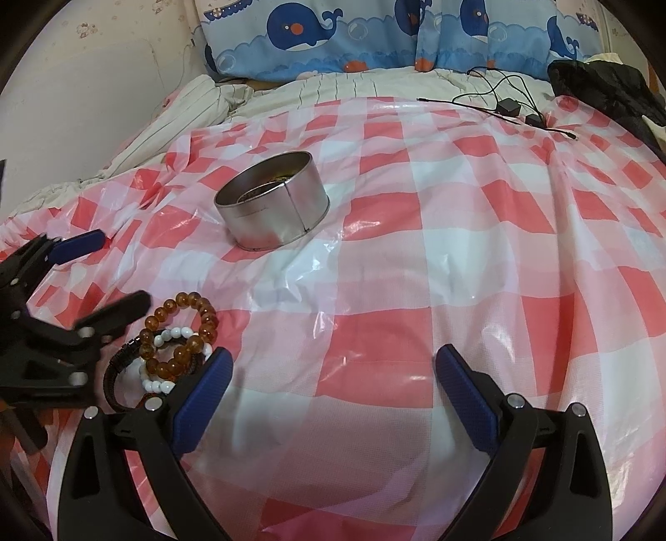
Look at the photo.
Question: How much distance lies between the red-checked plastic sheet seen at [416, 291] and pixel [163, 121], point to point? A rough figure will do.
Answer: About 81 cm.

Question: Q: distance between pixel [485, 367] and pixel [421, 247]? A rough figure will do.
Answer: About 8 cm.

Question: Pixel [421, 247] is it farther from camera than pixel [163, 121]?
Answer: No.

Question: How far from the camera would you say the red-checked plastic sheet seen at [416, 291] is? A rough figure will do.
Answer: About 14 cm.

